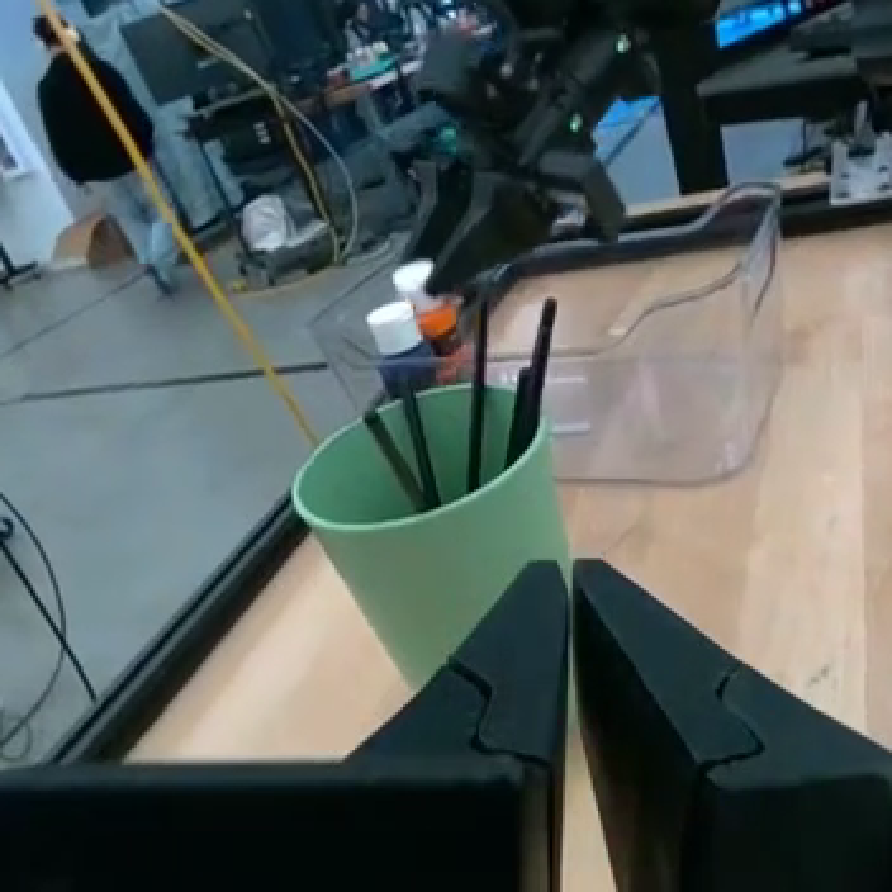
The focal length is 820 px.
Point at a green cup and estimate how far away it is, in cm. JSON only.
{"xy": [437, 528], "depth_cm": 23.7}
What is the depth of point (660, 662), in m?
0.07
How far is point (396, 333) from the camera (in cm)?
45.8
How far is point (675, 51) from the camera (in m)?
1.08
